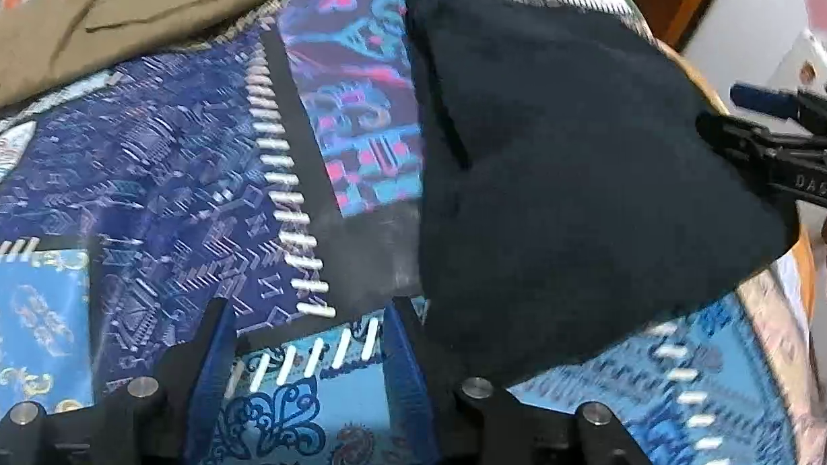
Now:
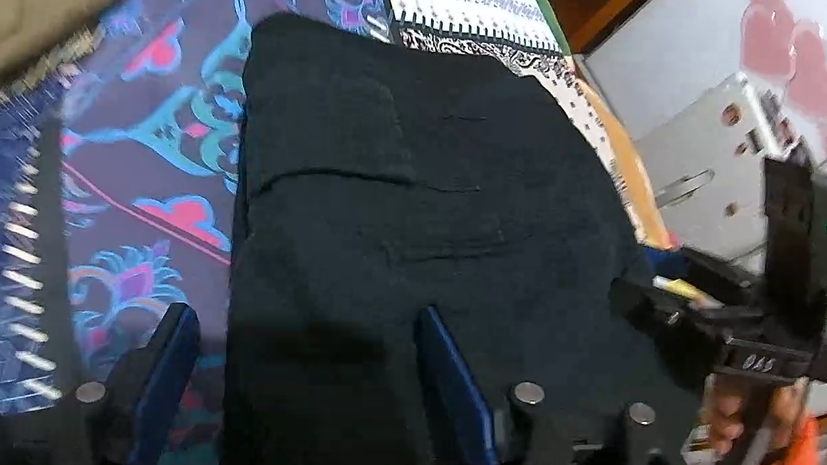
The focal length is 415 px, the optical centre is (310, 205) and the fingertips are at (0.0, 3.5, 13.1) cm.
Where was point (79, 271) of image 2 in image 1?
[309, 96]
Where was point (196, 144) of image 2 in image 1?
[377, 46]
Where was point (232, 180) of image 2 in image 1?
[406, 63]
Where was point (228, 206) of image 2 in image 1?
[408, 74]
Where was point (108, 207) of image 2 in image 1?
[325, 69]
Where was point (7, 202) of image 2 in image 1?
[226, 95]
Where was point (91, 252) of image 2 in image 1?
[317, 87]
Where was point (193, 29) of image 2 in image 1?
out of view
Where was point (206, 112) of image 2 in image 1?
[379, 31]
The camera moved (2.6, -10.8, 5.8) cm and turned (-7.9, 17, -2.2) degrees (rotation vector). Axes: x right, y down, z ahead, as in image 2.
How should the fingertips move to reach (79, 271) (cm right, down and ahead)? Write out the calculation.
Same point in image 1: (309, 96)
Lens distortion: large, but it mostly cancels out here
Corrected for the turn = (309, 96) rotated by (7.9, -17, 2.2) degrees = (185, 23)
Disparity in y = 23 - 271 = -248 px
Pixels from centre = 23 - 205 = -182 px
Depth = (focal length * move down - pixels from centre * move ahead) / disparity = (415 * (-10.8) - (-182) * 5.8) / (-248) = (-4482 - (-1055.6)) / (-248) = -3426.4 / (-248) = 13.8 cm
Right of the camera ~ -8.8 cm
Down from the camera ~ 2.5 cm
Offset = (right, down, depth) - fingertips = (-8.8, 2.5, 13.8) - (0.0, 3.5, 13.1) = (-8.8, -1.0, 0.7) cm
Would closing now pinch that exact spot? no
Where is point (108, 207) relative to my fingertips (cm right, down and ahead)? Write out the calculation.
Same point in image 1: (325, 69)
Lens distortion: large, but it mostly cancels out here
Corrected for the turn = (325, 69) rotated by (7.9, -17, 2.2) degrees = (203, -6)
Disparity in y = -6 - 207 = -213 px
Pixels from centre = -6 - 205 = -211 px
Depth = (focal length * move down - pixels from centre * move ahead) / disparity = (415 * (-10.8) - (-211) * 5.8) / (-213) = (-4482 - (-1223.8)) / (-213) = -3258.2 / (-213) = 15.3 cm
Right of the camera ~ -8.2 cm
Down from the camera ~ 0.1 cm
Offset = (right, down, depth) - fingertips = (-8.2, 0.1, 15.3) - (0.0, 3.5, 13.1) = (-8.2, -3.4, 2.2) cm
Would closing now pinch that exact spot? no
